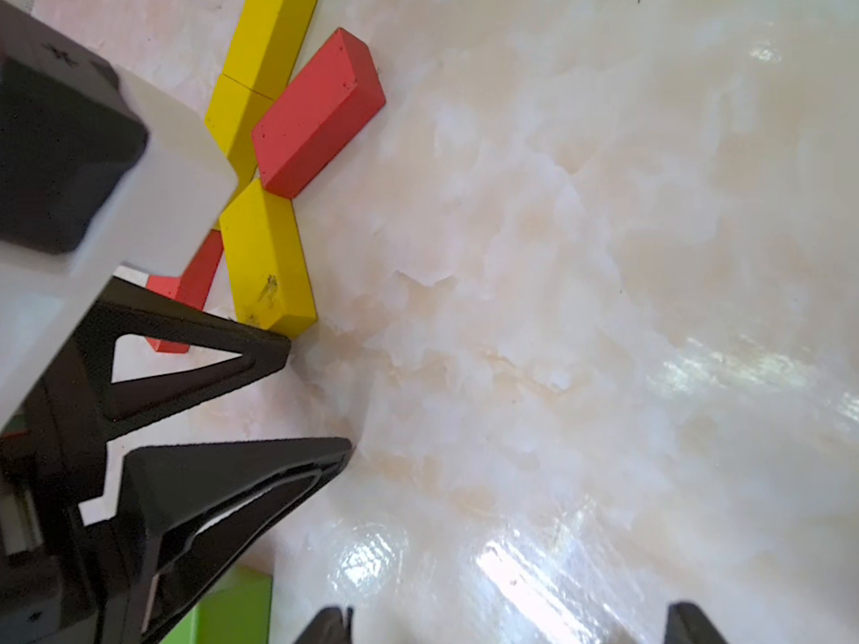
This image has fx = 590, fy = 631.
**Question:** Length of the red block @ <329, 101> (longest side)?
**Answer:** It's about 64 mm long.

